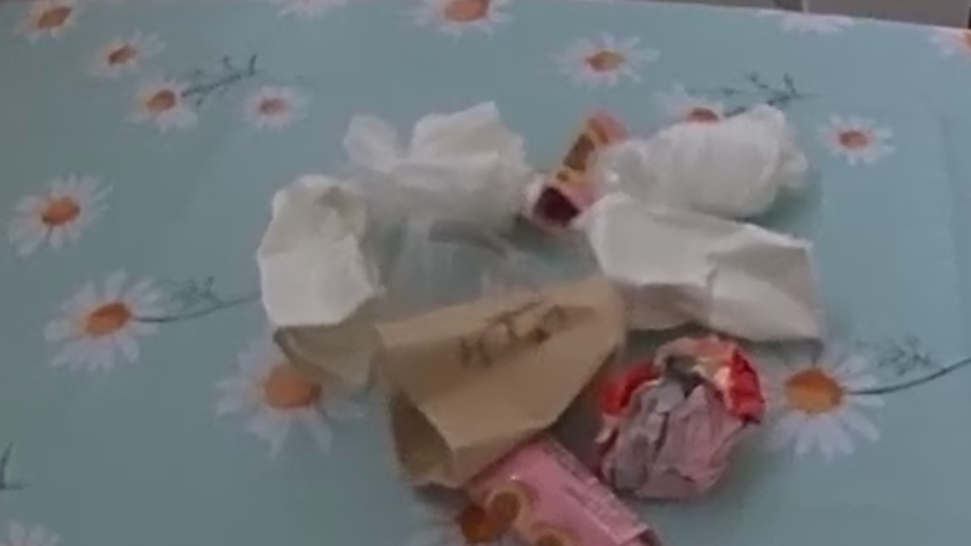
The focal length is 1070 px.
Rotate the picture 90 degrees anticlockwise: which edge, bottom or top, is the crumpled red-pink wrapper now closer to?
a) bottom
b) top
b
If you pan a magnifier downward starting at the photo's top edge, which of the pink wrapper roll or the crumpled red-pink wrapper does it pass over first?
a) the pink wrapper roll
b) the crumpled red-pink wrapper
b
